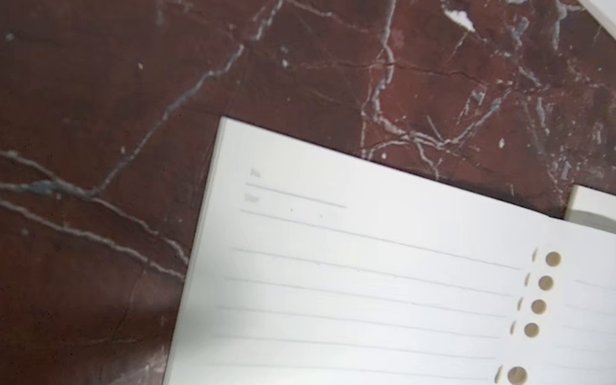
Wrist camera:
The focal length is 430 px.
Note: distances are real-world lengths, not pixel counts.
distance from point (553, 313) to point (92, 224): 20.3 cm.
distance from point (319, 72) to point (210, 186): 4.4 cm.
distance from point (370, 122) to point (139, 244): 7.8 cm.
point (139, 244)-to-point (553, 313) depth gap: 11.5 cm.
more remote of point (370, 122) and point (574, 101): Point (574, 101).
